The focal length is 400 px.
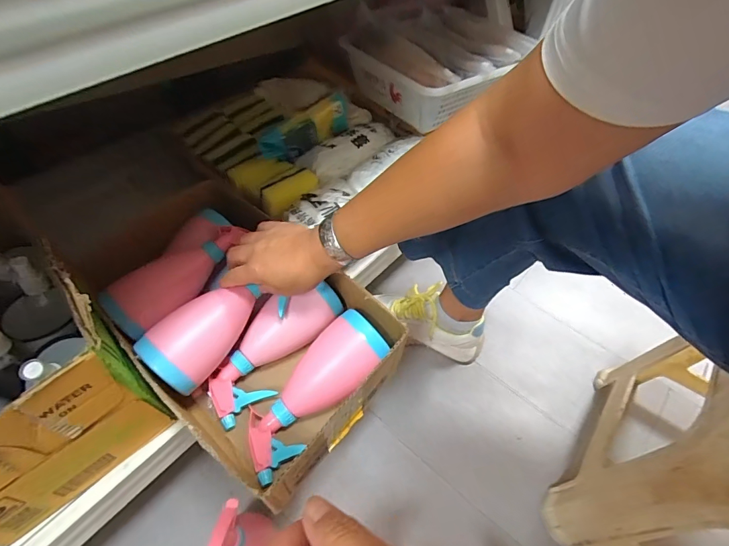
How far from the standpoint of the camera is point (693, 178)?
1.167 feet

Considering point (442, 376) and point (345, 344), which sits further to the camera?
point (442, 376)

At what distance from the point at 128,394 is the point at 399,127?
0.63 metres

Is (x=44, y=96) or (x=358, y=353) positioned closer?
(x=44, y=96)

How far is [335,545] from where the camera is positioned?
0.17 meters

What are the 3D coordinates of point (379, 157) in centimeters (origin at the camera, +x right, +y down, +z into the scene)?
(2.6, -19.7, 68.4)

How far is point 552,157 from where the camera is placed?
0.29 metres

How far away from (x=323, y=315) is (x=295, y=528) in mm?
331

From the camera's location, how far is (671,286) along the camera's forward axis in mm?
378

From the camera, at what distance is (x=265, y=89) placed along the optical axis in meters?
0.80

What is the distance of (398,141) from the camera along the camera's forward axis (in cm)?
71.3

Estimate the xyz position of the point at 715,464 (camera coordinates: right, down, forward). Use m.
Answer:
(0.339, 0.185, 0.388)

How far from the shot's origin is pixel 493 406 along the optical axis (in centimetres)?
72.5

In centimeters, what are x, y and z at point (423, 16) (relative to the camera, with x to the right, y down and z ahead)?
(11.4, -49.3, 77.0)

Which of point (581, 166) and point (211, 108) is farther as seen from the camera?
point (211, 108)

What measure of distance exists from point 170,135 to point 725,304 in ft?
2.80

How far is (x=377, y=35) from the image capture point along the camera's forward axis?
732 mm

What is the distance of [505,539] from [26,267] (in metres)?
0.70

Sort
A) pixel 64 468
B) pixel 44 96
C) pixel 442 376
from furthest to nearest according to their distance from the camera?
pixel 442 376 → pixel 64 468 → pixel 44 96

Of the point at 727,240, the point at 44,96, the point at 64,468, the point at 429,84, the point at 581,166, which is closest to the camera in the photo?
the point at 44,96

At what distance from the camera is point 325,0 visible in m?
0.31

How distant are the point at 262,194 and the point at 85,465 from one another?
0.40 metres

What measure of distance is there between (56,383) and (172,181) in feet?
1.72
